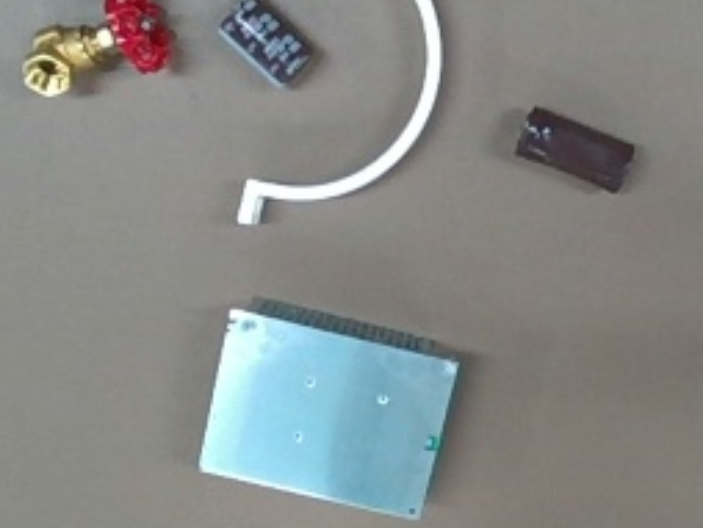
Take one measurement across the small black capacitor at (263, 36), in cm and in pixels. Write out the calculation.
Real size: about 4.9 cm
Edge pixels: (235, 8), (300, 73)
Size in pixels = sqrt((300 - 235)^2 + (73 - 8)^2) = 92 px
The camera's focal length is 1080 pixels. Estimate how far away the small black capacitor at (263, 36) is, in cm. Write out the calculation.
Depth = focal length * real size / size in pixels = 1080 * 4.9 / 92 = 57.5 cm
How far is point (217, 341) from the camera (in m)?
0.64
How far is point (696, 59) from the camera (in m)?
0.61
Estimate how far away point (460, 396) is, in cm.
64.2
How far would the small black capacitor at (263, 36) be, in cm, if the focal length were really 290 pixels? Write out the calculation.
Depth = focal length * real size / size in pixels = 290 * 4.9 / 92 = 15.4 cm
